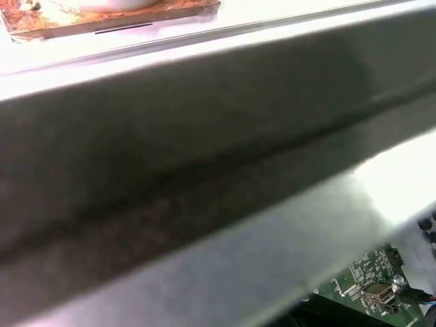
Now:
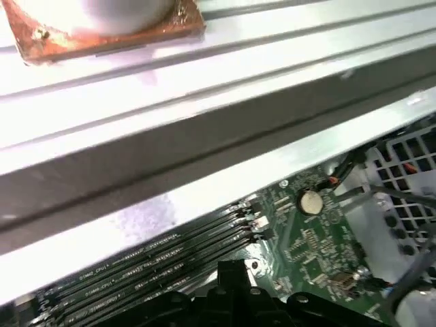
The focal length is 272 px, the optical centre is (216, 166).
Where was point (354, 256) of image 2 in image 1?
[388, 263]
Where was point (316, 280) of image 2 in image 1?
[348, 292]
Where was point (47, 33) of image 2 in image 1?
[38, 4]
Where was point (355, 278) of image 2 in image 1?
[394, 290]
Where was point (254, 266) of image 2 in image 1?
hidden
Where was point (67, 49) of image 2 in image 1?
[60, 23]
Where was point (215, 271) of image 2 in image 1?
hidden
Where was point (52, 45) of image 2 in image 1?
[44, 18]
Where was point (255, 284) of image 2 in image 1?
hidden
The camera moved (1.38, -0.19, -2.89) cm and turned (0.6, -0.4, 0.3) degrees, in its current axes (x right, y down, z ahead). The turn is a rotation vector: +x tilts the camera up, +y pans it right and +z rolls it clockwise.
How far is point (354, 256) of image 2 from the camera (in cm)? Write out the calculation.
In image 1: (388, 263)
Lens distortion: small
Corrected for the turn = (388, 263) rotated by (-0.6, 0.4, -0.3) degrees = (392, 266)
Shift in x = 392 - 354 = 38 px
Pixels from centre = 392 - 216 = 176 px
Depth = (focal length · move right - pixels from centre · move ahead) / shift = (272 · 1.38 - 176 · (-2.89)) / 38 = (375.36 - (-508.64)) / 38 = 884 / 38 = 23.3 cm
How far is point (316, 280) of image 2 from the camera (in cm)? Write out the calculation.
In image 1: (348, 292)
Lens distortion: small
Corrected for the turn = (348, 292) rotated by (-0.6, 0.4, -0.3) degrees = (352, 295)
Shift in x = 352 - 316 = 36 px
Pixels from centre = 352 - 216 = 136 px
Depth = (focal length · move right - pixels from centre · move ahead) / shift = (272 · 1.38 - 136 · (-2.89)) / 36 = (375.36 - (-393.04)) / 36 = 768.4 / 36 = 21.3 cm
